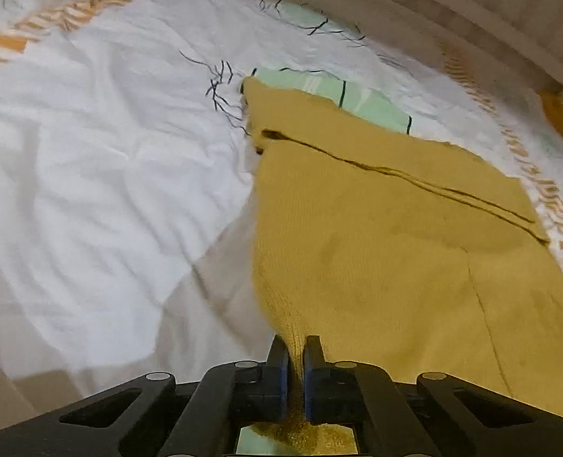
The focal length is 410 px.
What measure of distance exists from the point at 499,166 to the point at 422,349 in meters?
0.462

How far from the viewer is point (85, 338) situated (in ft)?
0.605

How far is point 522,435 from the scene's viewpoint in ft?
0.195

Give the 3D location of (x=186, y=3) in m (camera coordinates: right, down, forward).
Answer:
(-0.180, -0.424, 0.661)

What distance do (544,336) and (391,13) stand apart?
109.0 cm

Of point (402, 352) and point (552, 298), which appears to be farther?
point (552, 298)

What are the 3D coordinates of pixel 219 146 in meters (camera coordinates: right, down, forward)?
(-0.055, -0.073, 0.351)

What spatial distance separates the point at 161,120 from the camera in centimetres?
35.0

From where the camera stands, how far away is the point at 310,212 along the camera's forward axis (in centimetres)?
32.0

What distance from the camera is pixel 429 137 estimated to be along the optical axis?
1.809 feet

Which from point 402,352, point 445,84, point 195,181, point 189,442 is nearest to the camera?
point 189,442

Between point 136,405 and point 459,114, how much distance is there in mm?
775

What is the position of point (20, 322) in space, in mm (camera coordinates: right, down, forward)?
(-135, 46, 173)

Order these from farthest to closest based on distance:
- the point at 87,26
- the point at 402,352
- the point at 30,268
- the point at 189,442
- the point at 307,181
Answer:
the point at 87,26 > the point at 307,181 > the point at 402,352 > the point at 30,268 > the point at 189,442

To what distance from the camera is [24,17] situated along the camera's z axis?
0.447 m

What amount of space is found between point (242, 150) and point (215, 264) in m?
0.144

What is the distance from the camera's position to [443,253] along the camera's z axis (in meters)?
0.336

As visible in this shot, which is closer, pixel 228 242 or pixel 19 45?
pixel 228 242

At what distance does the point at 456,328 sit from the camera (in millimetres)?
271

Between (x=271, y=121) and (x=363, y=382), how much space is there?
341 mm

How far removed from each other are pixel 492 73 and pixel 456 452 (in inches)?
52.93

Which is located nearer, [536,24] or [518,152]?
[518,152]

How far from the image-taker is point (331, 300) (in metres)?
0.258
